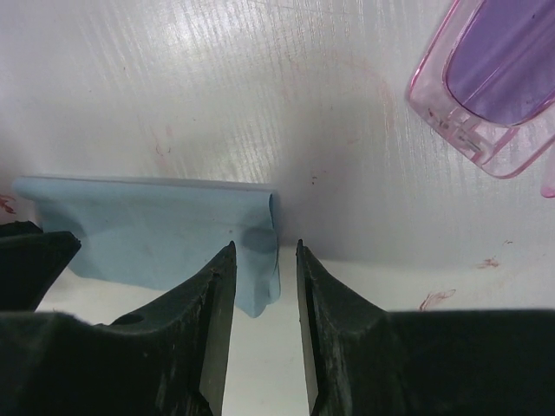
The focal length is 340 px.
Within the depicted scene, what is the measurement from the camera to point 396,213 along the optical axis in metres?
0.131

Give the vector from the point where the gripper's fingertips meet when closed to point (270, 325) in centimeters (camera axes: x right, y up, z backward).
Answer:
(0.1, -4.3, -3.4)

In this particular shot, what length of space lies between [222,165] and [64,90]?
0.075m

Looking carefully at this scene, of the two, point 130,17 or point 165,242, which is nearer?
point 130,17

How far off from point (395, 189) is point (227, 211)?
2.82 inches

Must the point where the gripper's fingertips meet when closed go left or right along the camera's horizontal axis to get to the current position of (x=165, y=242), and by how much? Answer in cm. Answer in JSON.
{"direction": "left", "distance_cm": 5.2}

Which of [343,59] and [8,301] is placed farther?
[8,301]

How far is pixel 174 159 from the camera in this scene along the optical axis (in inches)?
5.73

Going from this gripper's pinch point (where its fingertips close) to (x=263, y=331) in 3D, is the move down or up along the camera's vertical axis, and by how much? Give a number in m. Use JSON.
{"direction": "down", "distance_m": 0.047}

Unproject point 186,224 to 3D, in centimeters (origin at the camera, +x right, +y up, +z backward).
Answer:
(-4.4, -0.7, -16.2)

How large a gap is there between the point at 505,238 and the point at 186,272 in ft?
0.477

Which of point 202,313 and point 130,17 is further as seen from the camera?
point 130,17

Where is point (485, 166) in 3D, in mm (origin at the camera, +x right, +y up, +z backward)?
(65, 14, -106)

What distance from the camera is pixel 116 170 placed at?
0.157m

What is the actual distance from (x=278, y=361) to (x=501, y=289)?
0.404 feet

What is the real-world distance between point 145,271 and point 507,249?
173 mm

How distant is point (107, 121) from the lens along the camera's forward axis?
14.5cm

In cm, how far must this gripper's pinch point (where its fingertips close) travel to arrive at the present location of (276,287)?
2.6

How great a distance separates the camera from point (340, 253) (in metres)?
0.148

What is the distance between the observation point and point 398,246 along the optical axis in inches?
5.45

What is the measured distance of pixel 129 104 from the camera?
0.137 meters

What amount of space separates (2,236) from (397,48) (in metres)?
0.202

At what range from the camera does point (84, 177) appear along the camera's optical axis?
0.164 m

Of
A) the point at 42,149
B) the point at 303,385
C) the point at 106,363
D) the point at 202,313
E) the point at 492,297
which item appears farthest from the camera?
the point at 303,385

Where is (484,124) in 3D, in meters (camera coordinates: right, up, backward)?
(0.058, 0.024, -0.095)

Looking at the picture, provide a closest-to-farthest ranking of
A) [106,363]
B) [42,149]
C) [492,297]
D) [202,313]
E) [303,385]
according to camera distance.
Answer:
[106,363] → [202,313] → [492,297] → [42,149] → [303,385]

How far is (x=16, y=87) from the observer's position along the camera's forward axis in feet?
0.484
